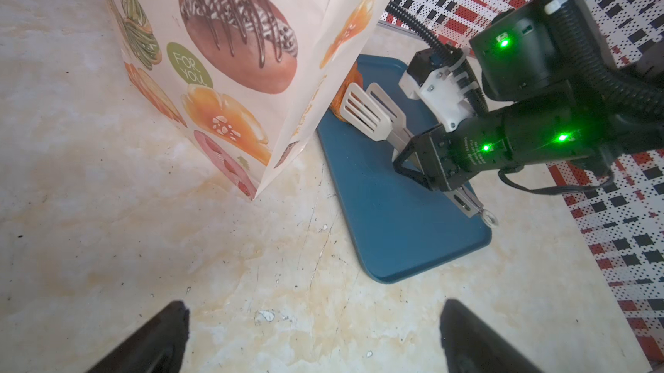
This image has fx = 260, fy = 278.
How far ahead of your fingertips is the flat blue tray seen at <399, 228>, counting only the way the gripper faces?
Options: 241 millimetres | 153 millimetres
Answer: 241 millimetres
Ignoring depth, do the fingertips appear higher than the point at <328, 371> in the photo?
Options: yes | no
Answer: yes
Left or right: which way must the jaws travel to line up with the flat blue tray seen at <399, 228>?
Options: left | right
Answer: right
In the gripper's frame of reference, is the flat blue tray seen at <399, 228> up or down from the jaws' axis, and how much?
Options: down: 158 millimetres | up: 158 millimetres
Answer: down: 158 millimetres
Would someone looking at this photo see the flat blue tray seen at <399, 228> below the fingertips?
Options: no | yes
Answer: no
